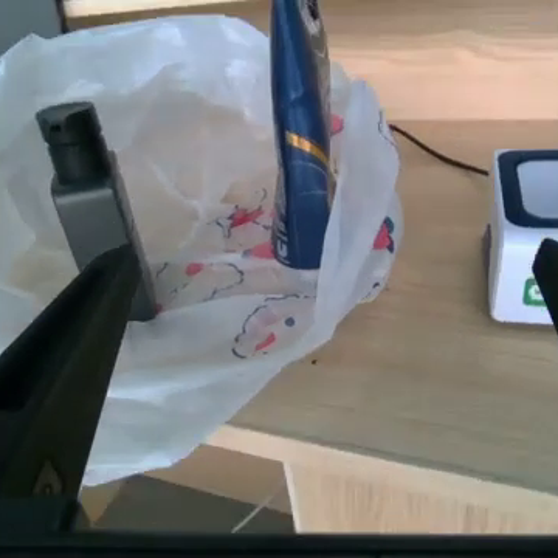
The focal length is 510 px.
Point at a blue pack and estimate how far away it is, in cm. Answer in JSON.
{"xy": [299, 59], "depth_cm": 24.5}
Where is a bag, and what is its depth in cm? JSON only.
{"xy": [172, 78], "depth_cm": 38.4}
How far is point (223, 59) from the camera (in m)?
0.40
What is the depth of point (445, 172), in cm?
49.6
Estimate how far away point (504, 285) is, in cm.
29.3
